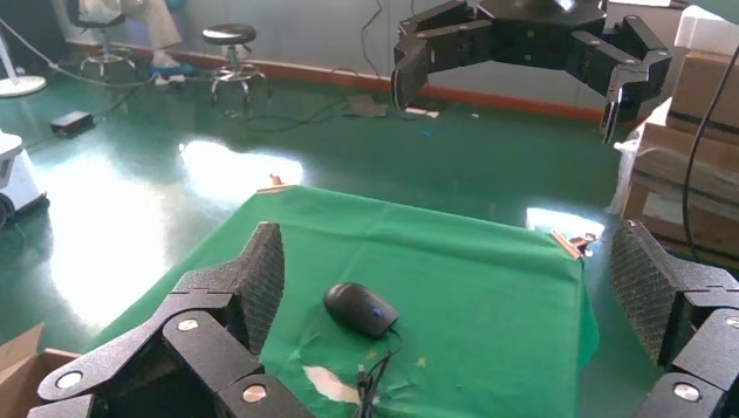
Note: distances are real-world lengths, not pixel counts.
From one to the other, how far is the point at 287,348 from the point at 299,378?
5.0cm

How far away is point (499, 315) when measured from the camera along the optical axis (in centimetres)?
67.8

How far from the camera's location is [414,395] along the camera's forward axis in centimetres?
57.9

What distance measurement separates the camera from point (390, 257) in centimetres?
78.3

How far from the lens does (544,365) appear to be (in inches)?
23.76

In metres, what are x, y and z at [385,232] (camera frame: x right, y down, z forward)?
(0.029, 0.038, 0.836)

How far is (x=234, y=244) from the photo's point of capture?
81.8 centimetres

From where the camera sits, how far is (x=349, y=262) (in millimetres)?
774

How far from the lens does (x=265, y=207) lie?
0.901m

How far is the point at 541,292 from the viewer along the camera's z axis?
28.03 inches

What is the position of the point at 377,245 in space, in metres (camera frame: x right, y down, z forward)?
(0.015, 0.057, 0.809)

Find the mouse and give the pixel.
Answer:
(362, 308)
